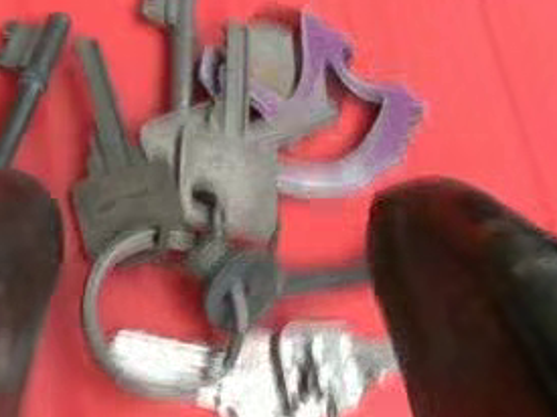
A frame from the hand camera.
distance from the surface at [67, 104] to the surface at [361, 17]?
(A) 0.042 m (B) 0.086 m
(B)

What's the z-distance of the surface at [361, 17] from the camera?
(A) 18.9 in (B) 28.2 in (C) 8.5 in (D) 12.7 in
(C)

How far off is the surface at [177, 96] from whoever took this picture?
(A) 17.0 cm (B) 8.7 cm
(A)

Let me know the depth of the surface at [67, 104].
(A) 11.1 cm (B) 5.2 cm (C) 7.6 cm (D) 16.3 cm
(D)

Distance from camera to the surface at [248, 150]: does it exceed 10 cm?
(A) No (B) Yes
(B)

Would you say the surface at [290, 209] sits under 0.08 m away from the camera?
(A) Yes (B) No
(B)

